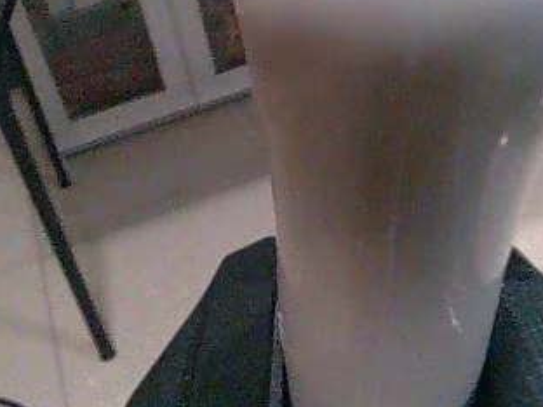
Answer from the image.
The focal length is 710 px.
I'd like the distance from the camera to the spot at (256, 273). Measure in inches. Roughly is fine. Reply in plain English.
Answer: The spot at (256, 273) lies at roughly 3 inches from the camera.
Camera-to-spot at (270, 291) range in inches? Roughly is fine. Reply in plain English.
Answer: In camera coordinates, the spot at (270, 291) has a depth of 3 inches.
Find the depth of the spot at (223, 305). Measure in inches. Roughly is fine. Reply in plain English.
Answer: The distance from the camera to the spot at (223, 305) is 3 inches.
